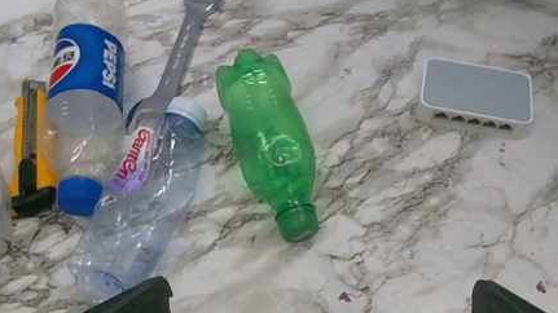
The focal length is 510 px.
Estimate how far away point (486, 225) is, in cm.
41.9
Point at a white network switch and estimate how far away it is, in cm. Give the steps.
Location: (475, 91)
Opposite edges: (421, 89), (533, 104)
Size in the image = √((533 − 421)² + (104 − 89)²) = 113 px
Physical size ≈ 10.4 cm
Distance = focal length × physical size / size in the image = 510 × 10.4 / 113 = 46.9 cm
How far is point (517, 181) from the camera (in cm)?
44.5
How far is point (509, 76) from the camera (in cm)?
48.4
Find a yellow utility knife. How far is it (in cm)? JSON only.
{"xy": [30, 150], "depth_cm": 41.0}
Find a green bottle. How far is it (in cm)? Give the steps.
Location: (264, 141)
Opposite edges: (238, 52), (305, 237)
Size in the image = √((305 − 238)² + (237 − 52)²) = 197 px
Physical size ≈ 16.1 cm
Distance = focal length × physical size / size in the image = 510 × 16.1 / 197 = 41.7 cm
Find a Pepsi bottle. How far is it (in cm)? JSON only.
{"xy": [87, 84], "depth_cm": 40.2}
